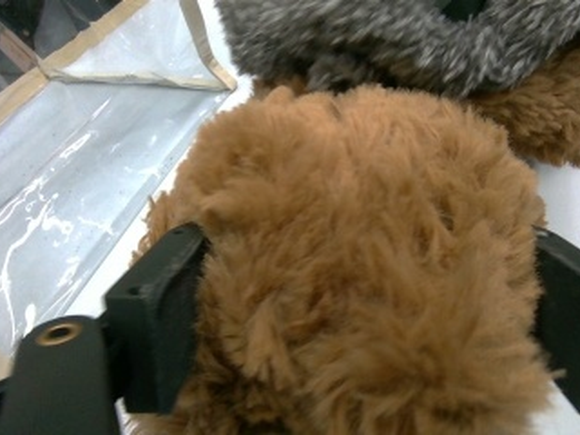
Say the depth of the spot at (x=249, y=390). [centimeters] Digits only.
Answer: 7.6
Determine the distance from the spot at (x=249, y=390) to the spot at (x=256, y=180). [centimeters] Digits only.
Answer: 4.2
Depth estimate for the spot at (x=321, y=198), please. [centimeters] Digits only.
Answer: 8.0
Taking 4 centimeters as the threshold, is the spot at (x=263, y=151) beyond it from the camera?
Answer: yes
